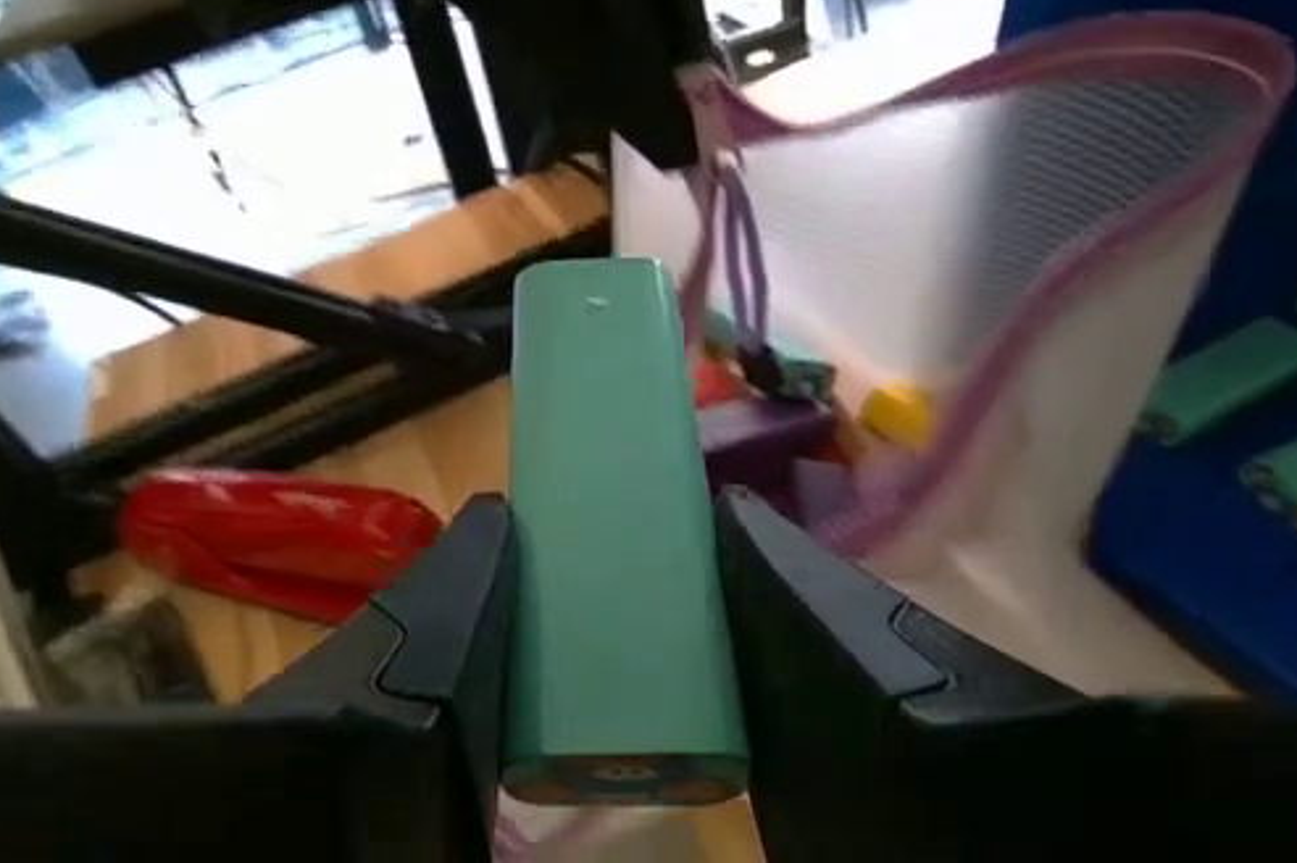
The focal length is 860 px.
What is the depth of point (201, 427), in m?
0.457
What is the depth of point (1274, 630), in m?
0.256
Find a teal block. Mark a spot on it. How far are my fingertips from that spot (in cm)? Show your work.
Where the fingertips would meet: pixel (620, 537), depth ≈ 10.9 cm
Teal block: pixel (614, 527), depth ≈ 9.8 cm
Forward = object depth - fingertip depth = 9.8 - 10.9 = -1.1 cm
Right of the fingertips ≈ -0.2 cm
Down from the fingertips ≈ -0.3 cm
Straight-line distance = √(forward² + right² + down²) = √((-1.1)² + (-0.2)² + (-0.3)²) = 1.2 cm
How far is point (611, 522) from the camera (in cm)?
9.9
